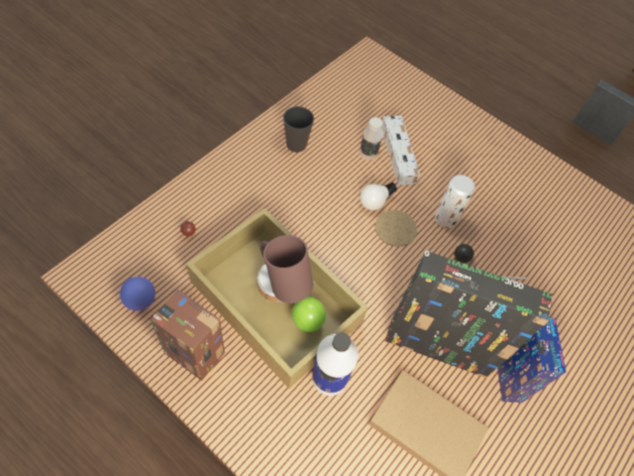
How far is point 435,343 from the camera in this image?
3.452ft

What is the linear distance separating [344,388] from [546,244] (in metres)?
0.582

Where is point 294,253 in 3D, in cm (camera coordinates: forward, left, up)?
(109.1, 4.3, -3.0)

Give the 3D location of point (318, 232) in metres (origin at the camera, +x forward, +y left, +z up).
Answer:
(1.242, -0.003, 0.012)

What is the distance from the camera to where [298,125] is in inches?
53.11

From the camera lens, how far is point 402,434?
99.8 cm

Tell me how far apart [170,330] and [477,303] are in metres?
0.496

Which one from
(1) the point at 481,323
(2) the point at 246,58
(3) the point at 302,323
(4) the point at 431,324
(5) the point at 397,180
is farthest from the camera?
(2) the point at 246,58

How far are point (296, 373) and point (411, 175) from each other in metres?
0.548

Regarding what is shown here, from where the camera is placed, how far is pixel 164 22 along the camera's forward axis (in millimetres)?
2681

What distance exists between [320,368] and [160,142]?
1600 millimetres

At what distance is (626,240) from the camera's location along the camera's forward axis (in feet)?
4.269

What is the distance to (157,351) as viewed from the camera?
3.515 feet

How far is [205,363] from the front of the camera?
1.007m

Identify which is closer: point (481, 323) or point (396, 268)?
point (481, 323)

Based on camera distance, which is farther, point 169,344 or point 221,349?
point 221,349

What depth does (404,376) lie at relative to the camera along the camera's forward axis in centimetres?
105.4
